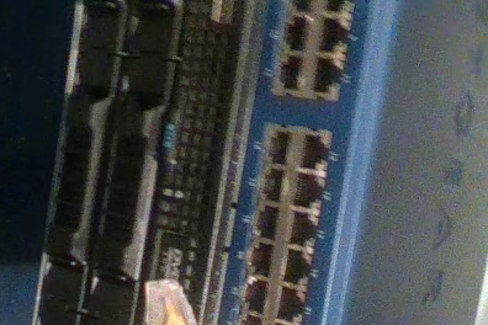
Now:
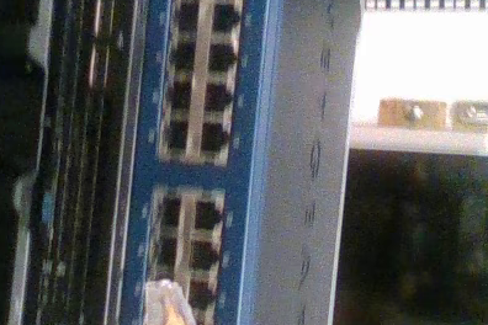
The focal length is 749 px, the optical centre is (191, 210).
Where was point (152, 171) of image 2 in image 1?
[266, 105]
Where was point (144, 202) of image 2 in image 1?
[258, 135]
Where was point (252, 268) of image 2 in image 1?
[357, 205]
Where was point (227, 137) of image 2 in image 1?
[339, 72]
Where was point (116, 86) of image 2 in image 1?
[238, 23]
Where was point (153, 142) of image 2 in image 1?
[269, 77]
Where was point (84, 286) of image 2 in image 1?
[197, 210]
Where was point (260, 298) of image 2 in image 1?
[371, 238]
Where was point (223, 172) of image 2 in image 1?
[332, 108]
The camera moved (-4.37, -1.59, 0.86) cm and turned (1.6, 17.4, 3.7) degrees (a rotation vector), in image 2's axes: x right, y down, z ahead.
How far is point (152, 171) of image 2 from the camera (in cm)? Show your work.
Match in image 1: (266, 105)
Lens distortion: small
Corrected for the turn = (266, 105) rotated by (-1.6, -17.4, -3.7) degrees = (30, 128)
Shift in x = 30 - 152 = -122 px
Pixels from centre = 30 - 191 = -161 px
Depth = (focal length · move right - pixels from centre · move ahead) / shift = (749 · (-4.37) - (-161) · 0.86) / (-122) = (-3273.13 - (-138.46)) / (-122) = -3134.67 / (-122) = 25.7 cm
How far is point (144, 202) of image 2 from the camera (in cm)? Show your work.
Match in image 1: (258, 135)
Lens distortion: small
Corrected for the turn = (258, 135) rotated by (-1.6, -17.4, -3.7) degrees = (24, 158)
Shift in x = 24 - 144 = -120 px
Pixels from centre = 24 - 191 = -167 px
Depth = (focal length · move right - pixels from centre · move ahead) / shift = (749 · (-4.37) - (-167) · 0.86) / (-120) = (-3273.13 - (-143.62)) / (-120) = -3129.51 / (-120) = 26.1 cm
